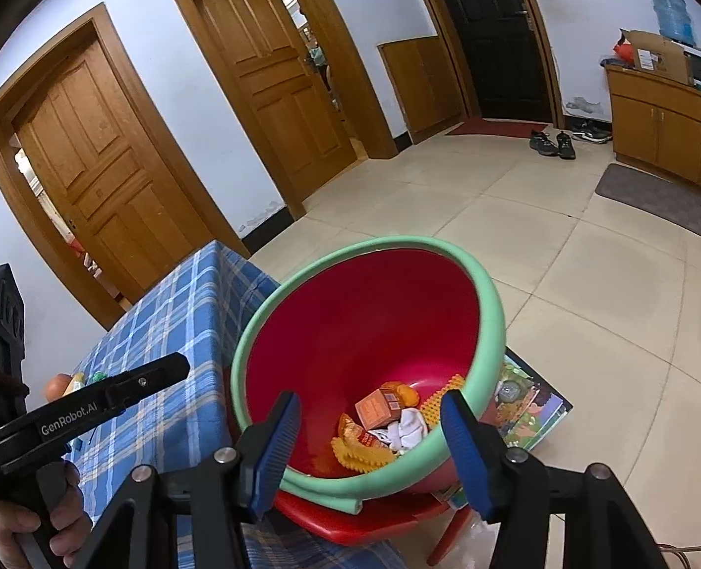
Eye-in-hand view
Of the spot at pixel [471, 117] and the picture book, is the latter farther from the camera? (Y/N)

N

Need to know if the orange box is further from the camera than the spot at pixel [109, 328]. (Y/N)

N

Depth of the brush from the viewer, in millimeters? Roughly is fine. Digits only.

Not visible

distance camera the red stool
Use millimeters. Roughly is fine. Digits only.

190

